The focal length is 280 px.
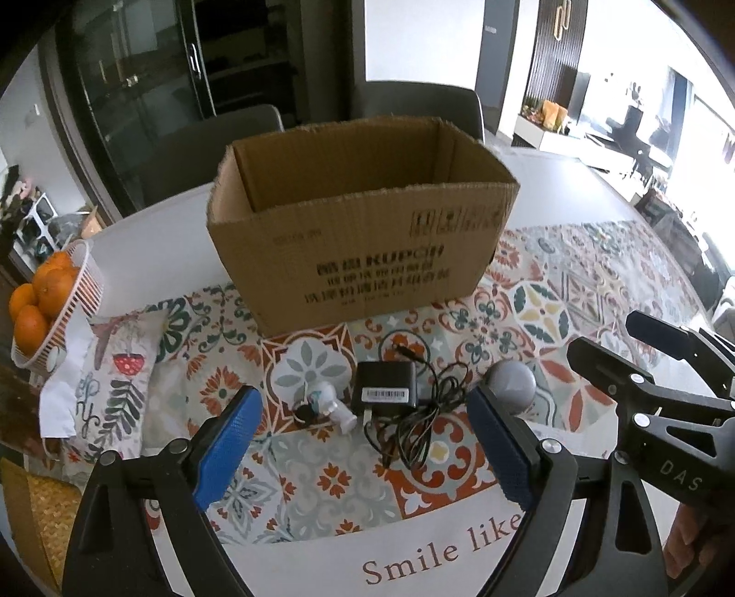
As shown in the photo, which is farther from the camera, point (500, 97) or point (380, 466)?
point (500, 97)

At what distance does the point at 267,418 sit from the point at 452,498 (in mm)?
181

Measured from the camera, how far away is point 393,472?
21.2 cm

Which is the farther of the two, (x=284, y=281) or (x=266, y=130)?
(x=266, y=130)

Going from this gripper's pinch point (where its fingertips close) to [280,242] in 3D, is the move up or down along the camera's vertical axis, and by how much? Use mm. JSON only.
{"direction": "up", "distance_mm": 82}

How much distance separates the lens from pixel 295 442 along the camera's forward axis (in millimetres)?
227

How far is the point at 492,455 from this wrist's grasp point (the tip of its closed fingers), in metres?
0.067

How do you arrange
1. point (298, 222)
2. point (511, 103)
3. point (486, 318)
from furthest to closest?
1. point (511, 103)
2. point (486, 318)
3. point (298, 222)

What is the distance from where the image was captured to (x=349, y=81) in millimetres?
1019

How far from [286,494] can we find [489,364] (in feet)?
0.748

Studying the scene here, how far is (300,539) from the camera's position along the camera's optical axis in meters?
0.177

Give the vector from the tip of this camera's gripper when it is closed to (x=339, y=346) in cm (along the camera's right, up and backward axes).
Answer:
(-2.5, 0.1, -14.8)

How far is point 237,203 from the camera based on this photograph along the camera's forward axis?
23.5 centimetres

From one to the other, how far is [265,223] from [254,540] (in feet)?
0.846

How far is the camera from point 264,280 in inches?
8.19

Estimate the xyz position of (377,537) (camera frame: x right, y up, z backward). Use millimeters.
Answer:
(11, -187, -180)

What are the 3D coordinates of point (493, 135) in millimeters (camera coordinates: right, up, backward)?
(1397, 1923, -2392)

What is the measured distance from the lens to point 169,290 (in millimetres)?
323

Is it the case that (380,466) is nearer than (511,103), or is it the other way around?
(380,466)

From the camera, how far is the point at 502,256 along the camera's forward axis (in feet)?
1.133

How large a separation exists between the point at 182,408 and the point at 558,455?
309 millimetres

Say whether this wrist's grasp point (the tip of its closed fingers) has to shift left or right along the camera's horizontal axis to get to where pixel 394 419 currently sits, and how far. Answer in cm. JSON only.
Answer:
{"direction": "right", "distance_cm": 2.5}

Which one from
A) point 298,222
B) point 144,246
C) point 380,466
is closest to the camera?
point 298,222

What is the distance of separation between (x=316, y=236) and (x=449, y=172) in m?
0.196

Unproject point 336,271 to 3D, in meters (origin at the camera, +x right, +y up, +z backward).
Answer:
(-0.022, 0.033, -0.220)

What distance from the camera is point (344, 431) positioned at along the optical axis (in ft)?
0.704

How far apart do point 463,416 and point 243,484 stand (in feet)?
0.693
